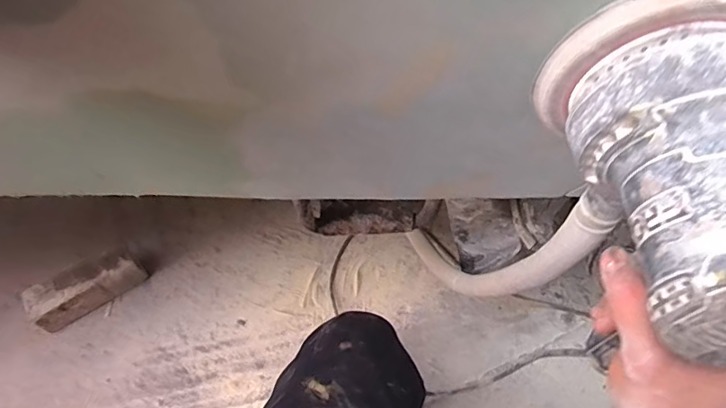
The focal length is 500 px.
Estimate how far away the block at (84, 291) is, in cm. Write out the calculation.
Edges: (28, 316), (138, 262)
Physical size ~ 25.4 cm
Size in the image = sqrt((138 - 28)**2 + (316 - 262)**2) = 123 px
Distance = focal length * physical size / size in the image = 500 * 25.4 / 123 = 103.3 cm
